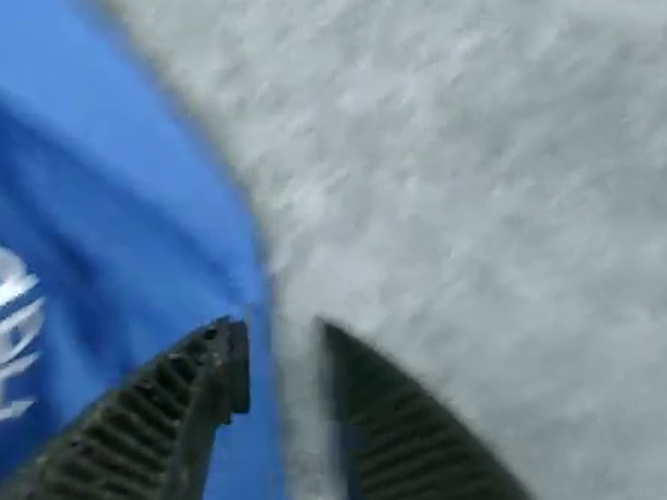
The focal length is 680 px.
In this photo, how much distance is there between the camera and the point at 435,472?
0.093 m

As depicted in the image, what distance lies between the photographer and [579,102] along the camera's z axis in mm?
179

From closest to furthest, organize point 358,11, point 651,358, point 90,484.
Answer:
point 90,484 → point 358,11 → point 651,358

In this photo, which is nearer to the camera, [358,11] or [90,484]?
[90,484]

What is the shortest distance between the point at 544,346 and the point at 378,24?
0.348 feet

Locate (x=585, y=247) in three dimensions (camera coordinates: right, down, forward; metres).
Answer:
(0.070, -0.001, 0.195)

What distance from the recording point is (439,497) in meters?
0.089

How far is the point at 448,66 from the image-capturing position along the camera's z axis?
0.571ft

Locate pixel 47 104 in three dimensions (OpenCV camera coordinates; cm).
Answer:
(-7.2, -3.7, 16.8)

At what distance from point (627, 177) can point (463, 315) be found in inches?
2.26

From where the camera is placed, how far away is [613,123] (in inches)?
7.14

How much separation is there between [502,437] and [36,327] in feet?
0.474

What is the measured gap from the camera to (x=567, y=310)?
0.203 meters

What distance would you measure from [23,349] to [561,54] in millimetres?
156

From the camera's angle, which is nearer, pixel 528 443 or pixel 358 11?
pixel 358 11

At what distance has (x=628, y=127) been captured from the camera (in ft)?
0.597

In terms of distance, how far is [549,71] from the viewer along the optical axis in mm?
175

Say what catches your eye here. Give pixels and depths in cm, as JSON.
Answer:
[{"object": "blue shirt", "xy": [0, 243], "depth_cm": 16.8}]
